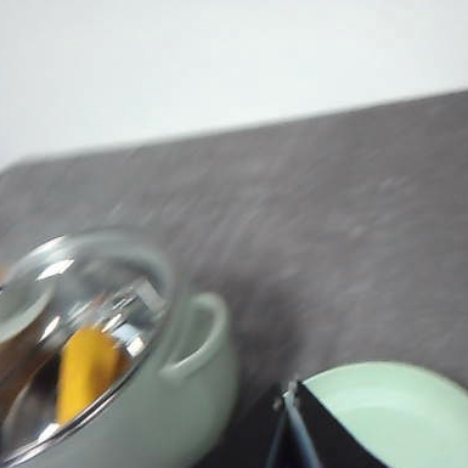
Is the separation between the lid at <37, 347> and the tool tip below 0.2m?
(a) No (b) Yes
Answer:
(a) No
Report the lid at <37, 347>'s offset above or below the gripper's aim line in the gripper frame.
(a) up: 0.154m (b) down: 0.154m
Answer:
(b) down: 0.154m
